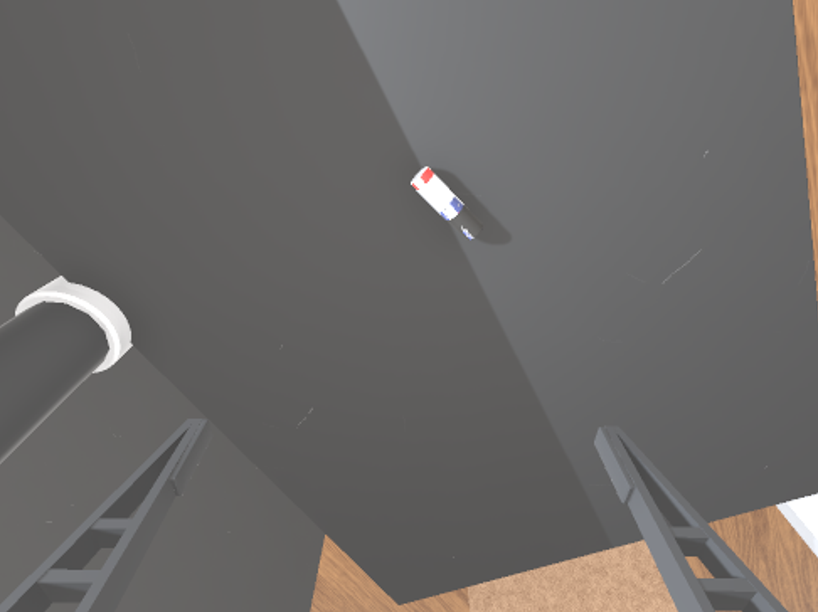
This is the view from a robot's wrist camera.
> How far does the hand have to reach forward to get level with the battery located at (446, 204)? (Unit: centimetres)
23.2 cm
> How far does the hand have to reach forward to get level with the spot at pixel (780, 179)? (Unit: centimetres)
24.9 cm
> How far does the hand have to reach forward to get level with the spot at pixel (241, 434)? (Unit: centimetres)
25.0 cm
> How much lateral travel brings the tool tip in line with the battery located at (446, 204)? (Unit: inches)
1.1 in right
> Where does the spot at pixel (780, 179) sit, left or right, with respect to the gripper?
right
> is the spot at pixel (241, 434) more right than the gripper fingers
no
